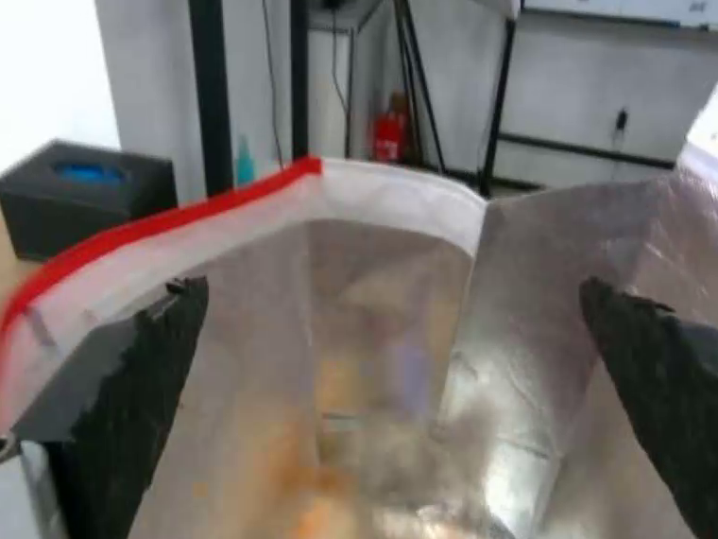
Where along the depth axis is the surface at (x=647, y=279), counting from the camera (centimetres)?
27.9
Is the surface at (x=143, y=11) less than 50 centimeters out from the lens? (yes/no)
no
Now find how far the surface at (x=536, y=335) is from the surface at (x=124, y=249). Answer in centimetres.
24.5
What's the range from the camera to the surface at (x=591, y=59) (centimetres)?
265.6
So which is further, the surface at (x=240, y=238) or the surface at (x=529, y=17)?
surface at (x=529, y=17)
